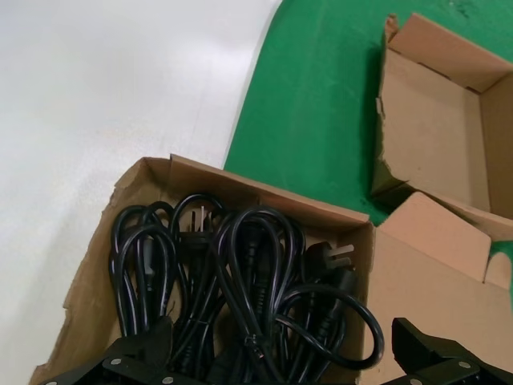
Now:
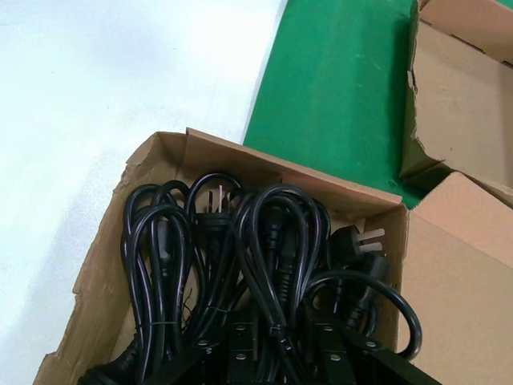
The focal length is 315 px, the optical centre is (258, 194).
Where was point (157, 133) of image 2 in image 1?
[143, 158]
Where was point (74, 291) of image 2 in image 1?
[64, 306]
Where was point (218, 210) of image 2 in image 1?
[200, 229]
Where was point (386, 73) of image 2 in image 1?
[359, 98]
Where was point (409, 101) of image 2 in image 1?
[378, 126]
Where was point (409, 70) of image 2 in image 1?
[378, 98]
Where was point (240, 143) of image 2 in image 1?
[222, 164]
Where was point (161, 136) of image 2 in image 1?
[147, 161]
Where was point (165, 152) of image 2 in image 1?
[151, 175]
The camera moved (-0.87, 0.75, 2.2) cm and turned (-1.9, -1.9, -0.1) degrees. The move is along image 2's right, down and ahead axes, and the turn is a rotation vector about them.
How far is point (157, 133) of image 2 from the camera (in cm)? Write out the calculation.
Match in image 1: (143, 158)
Lens distortion: small
With the camera's turn undone = (143, 158) rotated by (1.9, 1.9, 0.1) degrees = (154, 148)
Parallax in y = 148 - 133 = 15 px
Pixels from centre = 148 - 194 = -46 px
Depth = (focal length * move down - pixels from centre * move ahead) / parallax = (315 * 0.75 - (-46) * 2.2) / 15 = (236.25 - (-101.2)) / 15 = 337.45 / 15 = 22.5 cm
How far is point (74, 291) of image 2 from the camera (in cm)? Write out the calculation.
Match in image 1: (64, 306)
Lens distortion: small
With the camera's turn undone = (64, 306) rotated by (1.9, 1.9, 0.1) degrees = (80, 292)
Parallax in x = 80 - 74 = 6 px, too small to triangulate
Estimated depth ~ 18.7 cm
